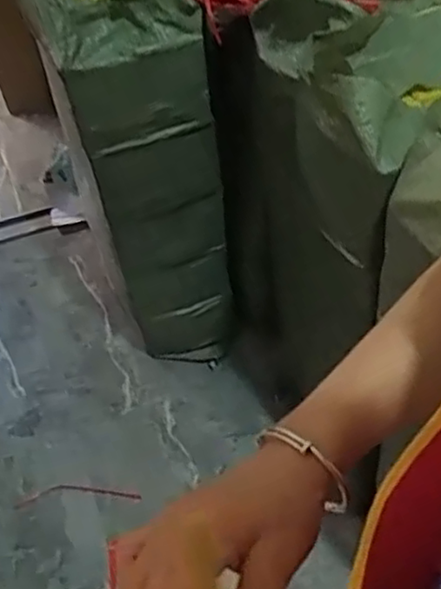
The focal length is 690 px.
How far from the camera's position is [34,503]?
1508 millimetres

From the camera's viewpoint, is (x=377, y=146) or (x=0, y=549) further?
(x=0, y=549)

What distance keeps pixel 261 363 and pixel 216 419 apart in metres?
0.259

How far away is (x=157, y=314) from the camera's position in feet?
5.540

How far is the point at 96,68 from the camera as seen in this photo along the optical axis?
1185 millimetres

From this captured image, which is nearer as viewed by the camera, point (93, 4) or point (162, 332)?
point (93, 4)

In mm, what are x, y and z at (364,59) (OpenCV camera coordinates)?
(214, -346, 1041)

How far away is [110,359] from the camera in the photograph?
1.826 metres

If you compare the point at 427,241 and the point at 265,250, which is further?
the point at 265,250

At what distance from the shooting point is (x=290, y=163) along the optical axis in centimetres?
154.3

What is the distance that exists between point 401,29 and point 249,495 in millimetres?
989

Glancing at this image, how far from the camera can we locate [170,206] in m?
1.440

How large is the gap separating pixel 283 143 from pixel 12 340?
3.030 ft

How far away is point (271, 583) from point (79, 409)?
1.481m

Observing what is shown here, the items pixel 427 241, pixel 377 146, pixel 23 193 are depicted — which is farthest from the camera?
pixel 23 193

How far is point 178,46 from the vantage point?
3.968 feet

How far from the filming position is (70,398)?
1.743 meters

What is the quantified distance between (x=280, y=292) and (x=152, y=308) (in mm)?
333

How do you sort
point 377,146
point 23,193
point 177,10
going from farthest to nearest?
point 23,193 → point 177,10 → point 377,146

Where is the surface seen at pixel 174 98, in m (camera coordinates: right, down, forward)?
(-0.081, -0.347, 1.261)

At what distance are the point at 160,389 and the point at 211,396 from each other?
0.133 metres

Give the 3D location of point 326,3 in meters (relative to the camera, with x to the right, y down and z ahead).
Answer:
(0.164, -0.445, 1.089)

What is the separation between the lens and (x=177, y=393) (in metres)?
1.703
